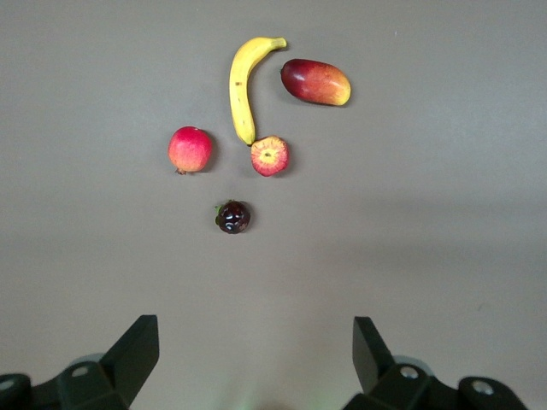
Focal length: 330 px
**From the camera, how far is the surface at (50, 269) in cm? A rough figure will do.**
69 cm

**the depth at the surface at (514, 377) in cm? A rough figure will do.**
65 cm

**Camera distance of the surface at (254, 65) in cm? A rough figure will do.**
58 cm

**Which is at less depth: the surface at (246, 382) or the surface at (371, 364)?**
the surface at (371, 364)

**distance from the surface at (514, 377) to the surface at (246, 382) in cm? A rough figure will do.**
54 cm

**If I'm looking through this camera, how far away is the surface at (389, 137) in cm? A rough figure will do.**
60 cm

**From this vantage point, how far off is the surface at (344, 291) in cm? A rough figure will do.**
65 cm

